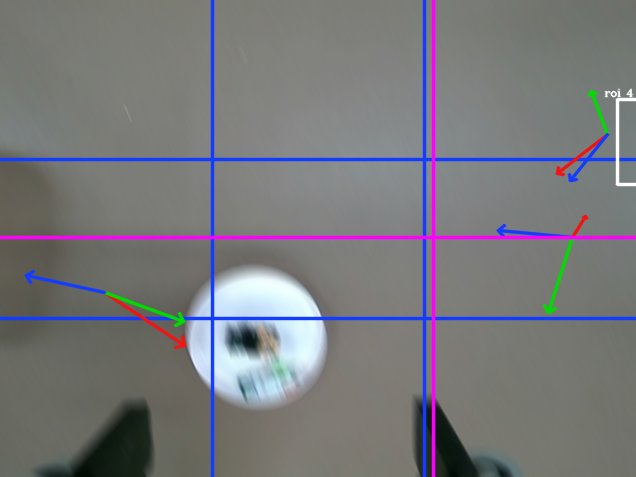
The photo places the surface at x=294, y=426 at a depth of 24.9 inches.
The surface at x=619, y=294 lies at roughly 25.1 inches from the camera.
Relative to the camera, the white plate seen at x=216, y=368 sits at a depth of 24.3 inches.
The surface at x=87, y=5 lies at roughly 22.2 inches from the camera.
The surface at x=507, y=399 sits 25.4 inches from the camera.
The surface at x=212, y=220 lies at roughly 23.6 inches from the camera.
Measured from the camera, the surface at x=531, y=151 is 24.1 inches away.
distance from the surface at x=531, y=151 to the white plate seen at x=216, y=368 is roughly 20.5 inches
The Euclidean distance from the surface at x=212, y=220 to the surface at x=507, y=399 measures 19.3 inches.
